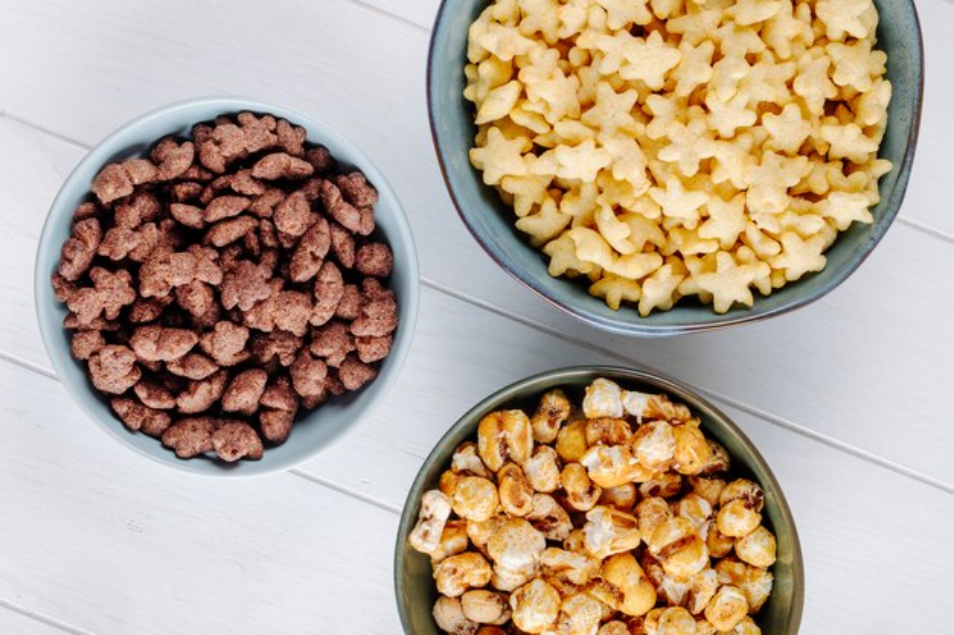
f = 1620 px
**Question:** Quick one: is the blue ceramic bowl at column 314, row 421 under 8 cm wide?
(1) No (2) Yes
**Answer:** 1

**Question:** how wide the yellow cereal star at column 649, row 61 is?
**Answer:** 2.0 cm

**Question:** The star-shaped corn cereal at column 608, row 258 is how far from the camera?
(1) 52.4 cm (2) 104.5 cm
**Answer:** 1

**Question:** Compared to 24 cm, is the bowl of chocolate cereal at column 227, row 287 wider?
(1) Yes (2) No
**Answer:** 2

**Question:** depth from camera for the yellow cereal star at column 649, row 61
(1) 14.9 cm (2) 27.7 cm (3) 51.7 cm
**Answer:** 3

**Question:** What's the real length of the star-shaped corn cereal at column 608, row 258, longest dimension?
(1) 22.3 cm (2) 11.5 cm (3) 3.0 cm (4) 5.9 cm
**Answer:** 3

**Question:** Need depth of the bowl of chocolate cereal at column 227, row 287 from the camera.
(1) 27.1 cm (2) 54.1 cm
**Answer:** 2

